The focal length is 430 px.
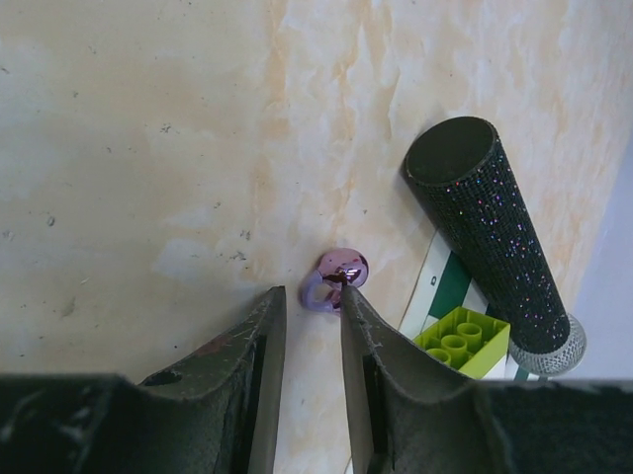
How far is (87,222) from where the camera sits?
105 mm

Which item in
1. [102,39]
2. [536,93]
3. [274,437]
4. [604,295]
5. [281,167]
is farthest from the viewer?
[604,295]

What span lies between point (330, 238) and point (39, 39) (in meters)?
0.108

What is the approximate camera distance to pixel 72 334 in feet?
0.355

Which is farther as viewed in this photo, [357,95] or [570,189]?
[570,189]

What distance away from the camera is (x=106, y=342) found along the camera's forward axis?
11.5cm

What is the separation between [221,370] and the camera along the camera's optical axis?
0.259 feet

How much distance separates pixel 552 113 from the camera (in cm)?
29.6

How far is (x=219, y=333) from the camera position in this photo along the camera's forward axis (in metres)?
0.139

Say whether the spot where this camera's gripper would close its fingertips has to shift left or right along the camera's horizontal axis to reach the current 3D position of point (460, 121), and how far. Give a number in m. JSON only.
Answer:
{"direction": "right", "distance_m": 0.062}

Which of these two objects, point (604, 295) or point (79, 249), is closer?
point (79, 249)

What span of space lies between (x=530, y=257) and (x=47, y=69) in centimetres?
21.1

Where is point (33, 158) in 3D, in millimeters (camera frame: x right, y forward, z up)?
(-62, 95, 17)

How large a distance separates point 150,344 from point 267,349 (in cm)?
4.3

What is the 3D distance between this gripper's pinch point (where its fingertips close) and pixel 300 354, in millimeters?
32

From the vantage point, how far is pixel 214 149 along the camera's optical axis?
12.4 centimetres

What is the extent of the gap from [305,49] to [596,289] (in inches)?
18.65

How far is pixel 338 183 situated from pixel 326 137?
0.059 ft

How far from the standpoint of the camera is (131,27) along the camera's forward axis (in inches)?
4.03

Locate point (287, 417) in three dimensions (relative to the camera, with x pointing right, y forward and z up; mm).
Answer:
(-12, 171, -72)

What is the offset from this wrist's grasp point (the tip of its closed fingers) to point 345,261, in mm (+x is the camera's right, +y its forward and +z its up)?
(12, 9, 13)

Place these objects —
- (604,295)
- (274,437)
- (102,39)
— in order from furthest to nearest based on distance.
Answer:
(604,295)
(274,437)
(102,39)

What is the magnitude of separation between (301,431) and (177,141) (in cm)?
12.8

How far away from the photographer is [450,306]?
24.6 cm

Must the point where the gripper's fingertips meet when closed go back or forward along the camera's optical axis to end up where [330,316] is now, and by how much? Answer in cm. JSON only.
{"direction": "forward", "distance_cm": 2.7}

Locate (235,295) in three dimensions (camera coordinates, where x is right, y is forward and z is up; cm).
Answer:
(-2.6, 14.1, -1.9)

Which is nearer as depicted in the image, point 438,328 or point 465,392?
point 465,392
